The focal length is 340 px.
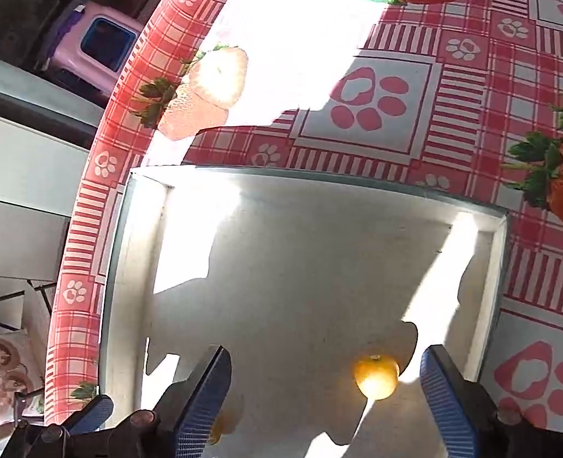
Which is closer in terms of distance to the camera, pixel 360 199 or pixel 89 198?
pixel 360 199

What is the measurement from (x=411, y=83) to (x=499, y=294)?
0.406ft

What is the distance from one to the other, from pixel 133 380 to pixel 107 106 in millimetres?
192

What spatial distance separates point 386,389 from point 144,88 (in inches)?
9.68

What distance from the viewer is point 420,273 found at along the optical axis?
0.464 feet

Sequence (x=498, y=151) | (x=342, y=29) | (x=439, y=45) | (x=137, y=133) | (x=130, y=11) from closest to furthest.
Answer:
(x=498, y=151), (x=439, y=45), (x=342, y=29), (x=137, y=133), (x=130, y=11)

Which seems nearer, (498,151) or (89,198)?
(498,151)

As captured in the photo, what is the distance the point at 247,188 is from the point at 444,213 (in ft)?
0.337

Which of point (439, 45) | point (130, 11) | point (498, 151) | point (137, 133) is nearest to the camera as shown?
point (498, 151)

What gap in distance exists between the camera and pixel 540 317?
0.113 metres

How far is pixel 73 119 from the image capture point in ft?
3.520

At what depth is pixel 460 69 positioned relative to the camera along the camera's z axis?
152mm

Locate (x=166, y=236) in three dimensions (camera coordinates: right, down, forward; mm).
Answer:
(-78, 4, 218)

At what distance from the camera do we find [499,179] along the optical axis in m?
0.135

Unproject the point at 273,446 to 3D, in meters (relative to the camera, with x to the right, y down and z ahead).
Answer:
(-0.008, 0.118, 0.157)

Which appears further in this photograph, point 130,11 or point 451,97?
point 130,11

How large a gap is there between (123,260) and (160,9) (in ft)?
0.602

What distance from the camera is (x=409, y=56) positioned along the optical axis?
0.168 meters

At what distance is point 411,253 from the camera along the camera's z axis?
0.145m

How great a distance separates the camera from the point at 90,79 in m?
1.080

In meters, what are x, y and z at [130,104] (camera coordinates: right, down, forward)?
(-0.111, -0.091, 0.216)

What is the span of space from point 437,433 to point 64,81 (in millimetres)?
1460

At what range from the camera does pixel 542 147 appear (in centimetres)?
12.6
